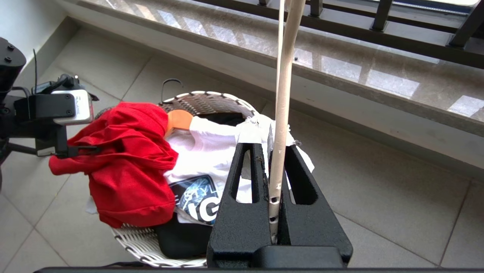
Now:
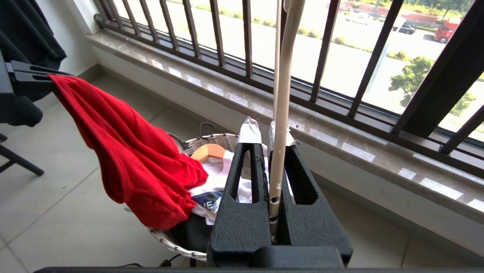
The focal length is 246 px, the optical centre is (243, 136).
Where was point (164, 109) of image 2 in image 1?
[149, 57]
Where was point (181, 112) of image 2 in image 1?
[167, 58]
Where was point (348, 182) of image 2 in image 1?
[379, 123]
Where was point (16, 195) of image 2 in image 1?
[32, 178]
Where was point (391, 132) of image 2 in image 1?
[449, 45]
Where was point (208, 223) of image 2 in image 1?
[180, 220]
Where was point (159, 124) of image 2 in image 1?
[147, 77]
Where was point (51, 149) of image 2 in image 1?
hidden
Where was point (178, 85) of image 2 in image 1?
[145, 27]
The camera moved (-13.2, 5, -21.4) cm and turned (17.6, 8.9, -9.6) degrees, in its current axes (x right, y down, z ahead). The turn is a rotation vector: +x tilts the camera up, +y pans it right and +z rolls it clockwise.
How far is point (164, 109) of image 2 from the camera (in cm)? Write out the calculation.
Same point in image 1: (149, 57)
Lens distortion: small
With the camera's turn undone = (149, 57) rotated by (-17.6, -8.9, 9.6) degrees = (118, 115)
Shift in x = 118 - 164 = -46 px
Pixels from centre = 118 - 243 = -125 px
Depth = (focal length * move right - pixels from centre * move ahead) / shift = (246 * (-13.2) - (-125) * (-21.4)) / (-46) = (-3247.2 - 2675) / (-46) = -5922.2 / (-46) = 128.7 cm
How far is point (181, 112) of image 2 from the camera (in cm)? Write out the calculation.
Same point in image 1: (167, 58)
Lens distortion: small
With the camera's turn undone = (167, 58) rotated by (-17.6, -8.9, 9.6) degrees = (137, 119)
Shift in x = 137 - 181 = -44 px
Pixels from centre = 137 - 243 = -106 px
Depth = (focal length * move right - pixels from centre * move ahead) / shift = (246 * (-13.2) - (-106) * (-21.4)) / (-44) = (-3247.2 - 2268.4) / (-44) = -5515.6 / (-44) = 125.4 cm
